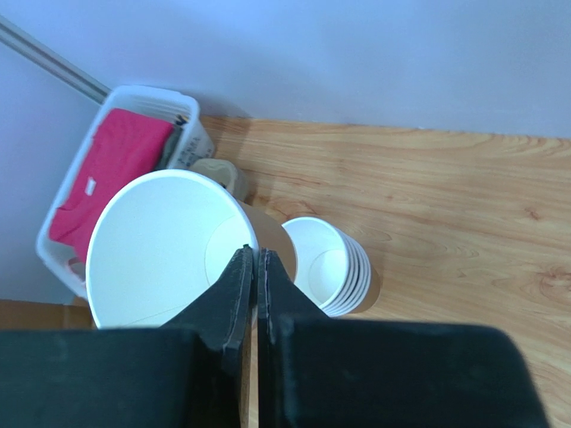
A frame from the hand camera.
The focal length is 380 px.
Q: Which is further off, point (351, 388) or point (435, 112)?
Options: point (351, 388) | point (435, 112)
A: point (435, 112)
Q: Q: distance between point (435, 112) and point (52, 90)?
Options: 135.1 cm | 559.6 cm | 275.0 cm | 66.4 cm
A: 66.4 cm
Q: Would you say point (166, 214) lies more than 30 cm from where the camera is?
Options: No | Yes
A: No
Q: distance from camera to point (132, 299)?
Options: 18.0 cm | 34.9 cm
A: 18.0 cm
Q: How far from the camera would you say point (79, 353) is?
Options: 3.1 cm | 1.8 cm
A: 3.1 cm
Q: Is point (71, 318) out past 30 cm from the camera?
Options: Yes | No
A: Yes
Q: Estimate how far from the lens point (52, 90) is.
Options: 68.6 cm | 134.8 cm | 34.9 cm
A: 68.6 cm
